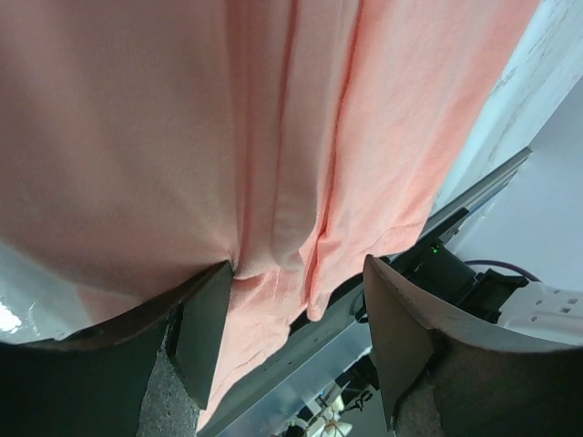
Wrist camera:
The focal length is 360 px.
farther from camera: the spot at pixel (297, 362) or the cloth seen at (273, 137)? spot at pixel (297, 362)
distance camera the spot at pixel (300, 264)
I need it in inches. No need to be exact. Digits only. 6
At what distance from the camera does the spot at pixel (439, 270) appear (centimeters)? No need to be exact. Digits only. 41
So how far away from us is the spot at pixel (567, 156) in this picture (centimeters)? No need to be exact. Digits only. 54
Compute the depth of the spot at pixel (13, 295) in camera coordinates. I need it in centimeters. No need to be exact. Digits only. 9
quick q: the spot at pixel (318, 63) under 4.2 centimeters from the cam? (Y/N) N
